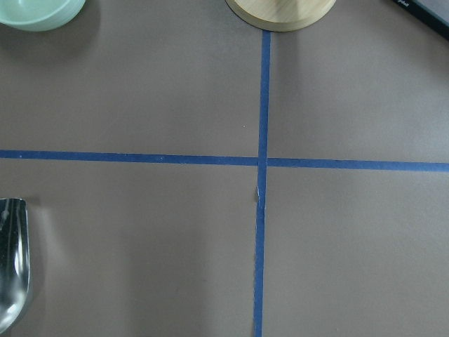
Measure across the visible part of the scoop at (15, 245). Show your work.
True span ~ 13.6 cm
Opposite edges: (15, 199), (15, 321)
Span in pixels = 321 - 199 = 122 px
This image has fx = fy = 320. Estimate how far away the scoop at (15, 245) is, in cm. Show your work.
Depth = focal length * true span / span in pixels = 320 * 13.6 / 122 = 35.7 cm
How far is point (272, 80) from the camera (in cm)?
38.7
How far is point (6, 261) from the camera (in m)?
0.356
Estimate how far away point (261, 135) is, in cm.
38.3
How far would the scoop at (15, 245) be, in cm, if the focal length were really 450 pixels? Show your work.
Depth = focal length * true span / span in pixels = 450 * 13.6 / 122 = 50.2 cm
